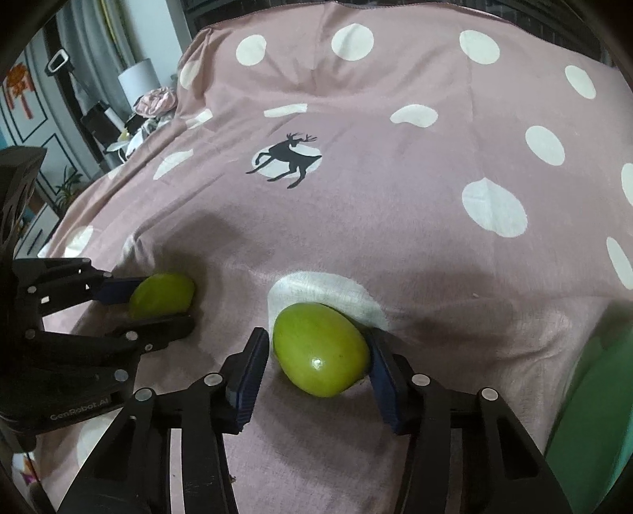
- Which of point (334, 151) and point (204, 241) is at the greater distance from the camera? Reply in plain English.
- Of the two, point (334, 151) and point (204, 241), the farther is point (334, 151).
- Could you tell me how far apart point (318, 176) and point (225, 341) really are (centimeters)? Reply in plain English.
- The direct distance between point (318, 176) and point (225, 341) works out to 15.7cm.
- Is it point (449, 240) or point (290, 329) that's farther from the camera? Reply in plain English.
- Between point (449, 240) and point (290, 329), the object deeper in the scene is point (449, 240).
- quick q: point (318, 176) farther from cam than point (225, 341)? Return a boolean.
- True
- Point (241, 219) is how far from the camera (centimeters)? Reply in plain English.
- In this image, the depth of point (241, 219) is roughly 18.1cm.
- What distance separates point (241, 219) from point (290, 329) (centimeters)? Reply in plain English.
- The actual distance between point (241, 219) and point (290, 329) is close to 11.3cm.
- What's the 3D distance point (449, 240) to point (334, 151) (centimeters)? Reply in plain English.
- Point (334, 151) lies at a distance from point (449, 240) of about 15.0cm.
